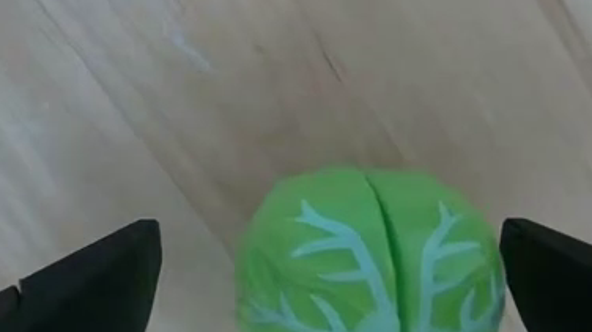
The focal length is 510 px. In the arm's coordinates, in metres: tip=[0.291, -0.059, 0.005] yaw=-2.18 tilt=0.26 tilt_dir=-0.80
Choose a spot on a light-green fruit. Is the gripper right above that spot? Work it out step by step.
Light-green fruit: pixel (370, 280)
Spot straight below the gripper: (336, 246)
Gap right in the picture: about 0.002 m
Gap up in the picture: about 0.000 m
Picture right, in the arm's axes = (cos(yaw), sin(yaw)) = (cos(-2.18), sin(-2.18)) = (-0.572, -0.820)
Picture up, in the arm's axes = (-sin(yaw), cos(yaw)) = (0.820, -0.572)
Move = gap right * picture right + gap up * picture up = 0.002 * (-0.572, -0.820) + 0.000 * (0.820, -0.572) = (-0.001, -0.002) m
Goal = tip + move = (0.291, -0.059) + (-0.001, -0.002) = (0.290, -0.061) m
Length of the move = sqrt((-0.001)^2 + (-0.002)^2) = 0.002 m
Lined up (within 0.02 m)? 0.002 < 0.02, so yes
